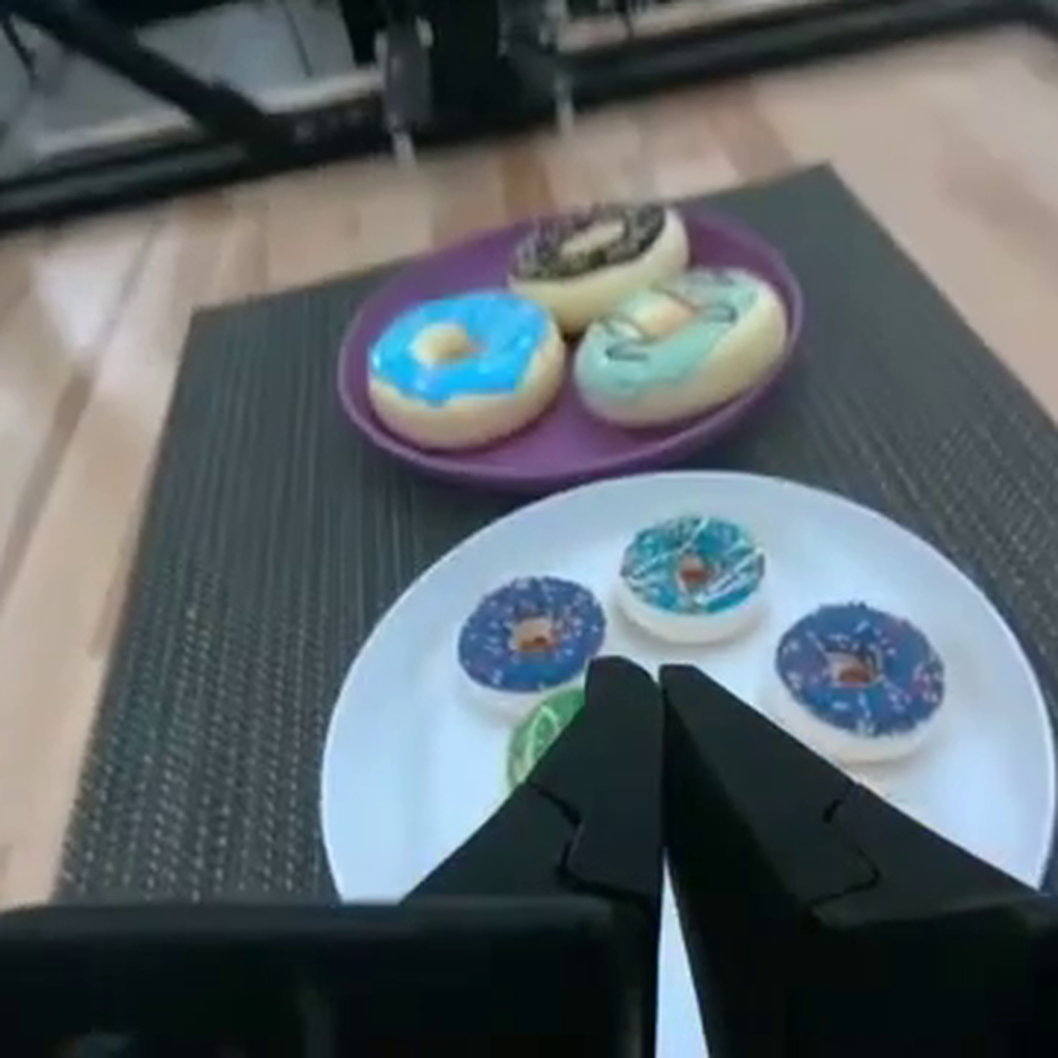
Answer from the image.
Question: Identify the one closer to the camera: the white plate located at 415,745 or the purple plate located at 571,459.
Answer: the white plate

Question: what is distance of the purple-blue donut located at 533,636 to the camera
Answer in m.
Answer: 0.296 m

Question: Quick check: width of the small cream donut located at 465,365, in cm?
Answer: 7.9 cm

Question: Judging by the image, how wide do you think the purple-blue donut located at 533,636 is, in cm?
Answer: 4.6 cm

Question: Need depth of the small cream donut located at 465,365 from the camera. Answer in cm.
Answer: 38.0 cm

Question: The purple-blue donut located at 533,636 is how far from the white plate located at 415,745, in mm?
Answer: 48 mm

